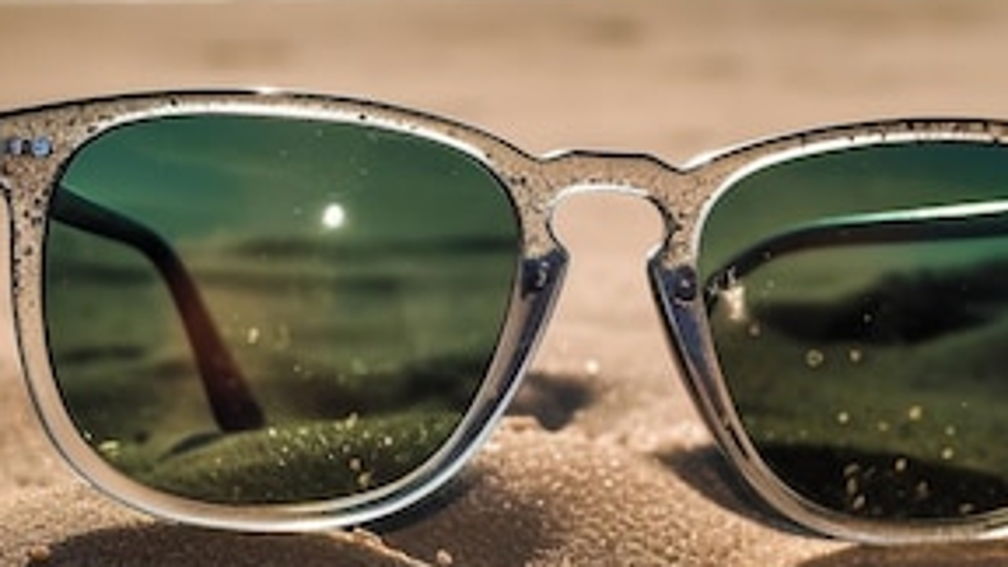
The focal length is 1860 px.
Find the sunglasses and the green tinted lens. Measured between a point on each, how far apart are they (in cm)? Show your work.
Sunglasses: at (453, 281), depth ≈ 22.2 cm
Green tinted lens: at (274, 302), depth ≈ 21.5 cm
Difference across the image ≈ 2.0 cm
Depth difference = 22.2 - 21.5 = 0.7 cm
Total distance = sqrt(difference across the image^2 + depth difference^2) = sqrt(2.0^2 + 0.7^2) = 2.1 cm
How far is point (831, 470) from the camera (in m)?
0.22
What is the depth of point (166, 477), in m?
0.20
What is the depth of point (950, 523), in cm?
21.7
